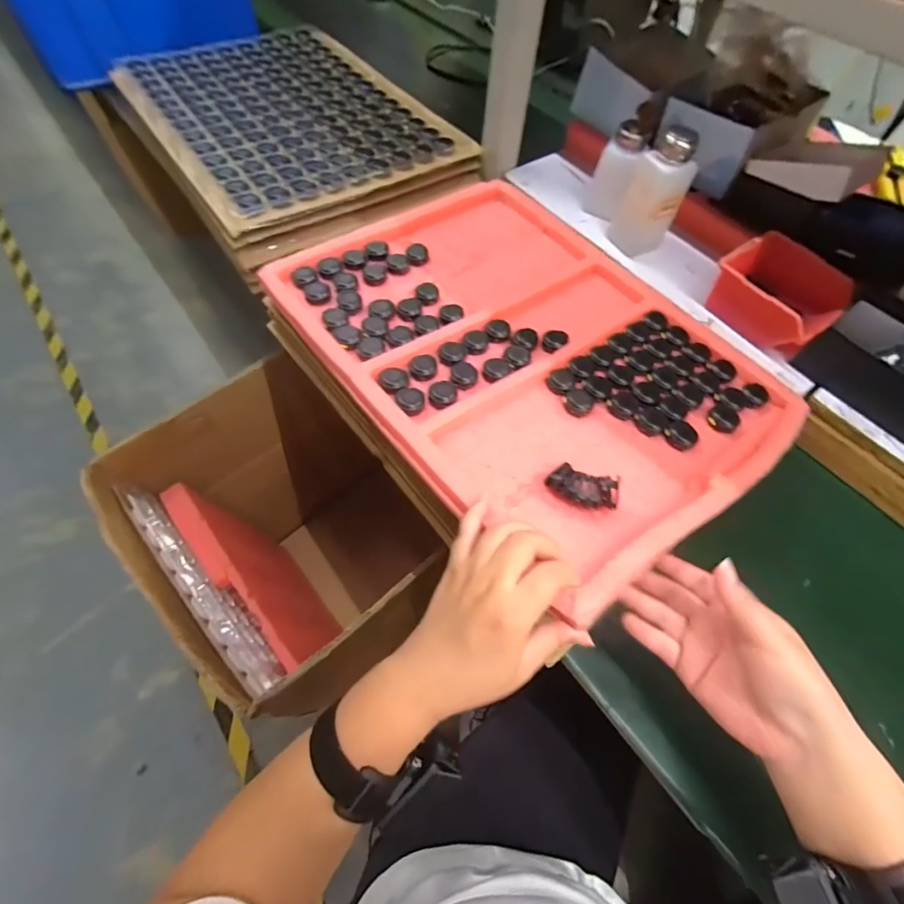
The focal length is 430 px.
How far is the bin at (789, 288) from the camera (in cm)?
50.4
